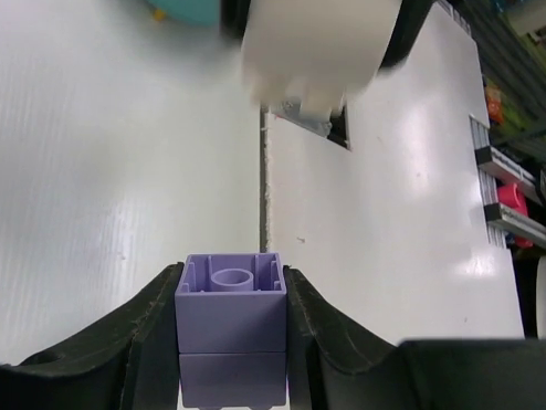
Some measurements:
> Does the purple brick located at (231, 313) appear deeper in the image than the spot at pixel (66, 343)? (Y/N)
Y
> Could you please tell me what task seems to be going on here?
A gripper seems to be picking up or moving toy building bricks at a work table.
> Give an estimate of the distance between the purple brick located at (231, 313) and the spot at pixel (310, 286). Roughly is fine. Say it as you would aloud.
Two centimetres
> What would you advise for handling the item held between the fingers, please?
Keep a gentle, steady grip on its sides and leave the hollow underside clear so it can be pressed onto another piece.
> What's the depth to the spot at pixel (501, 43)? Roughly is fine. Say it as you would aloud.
Four hundred thirty-four centimetres
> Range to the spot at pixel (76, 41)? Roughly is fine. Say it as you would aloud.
Thirty-one centimetres
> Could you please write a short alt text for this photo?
A wrist-camera view of black gripper fingers and purple toy bricks above a pale, shiny work surface.
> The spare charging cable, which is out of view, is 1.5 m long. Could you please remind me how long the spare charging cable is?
1.5 m
